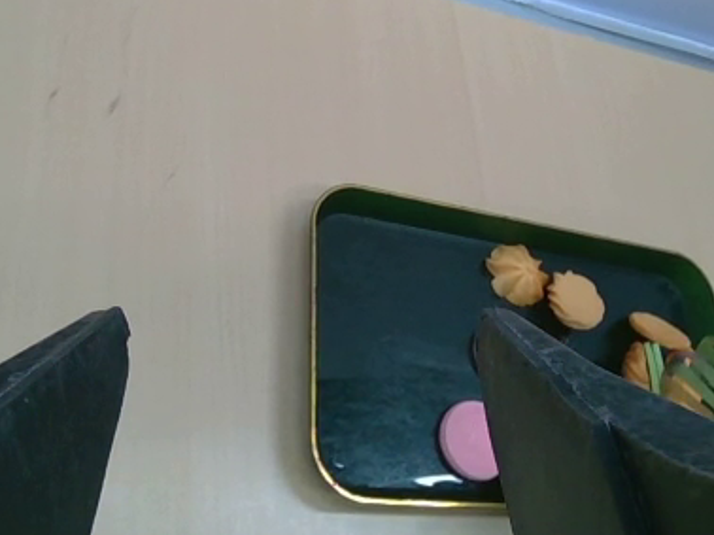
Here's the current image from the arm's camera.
Operator: Should the operator aim the camera further left or right to push the orange cookie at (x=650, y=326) out of the frame sooner?
Robot: left
Operator: Suppose the photo fades out column by column, beginning on the left. Is the orange cookie gone before the middle of the picture?
Robot: no
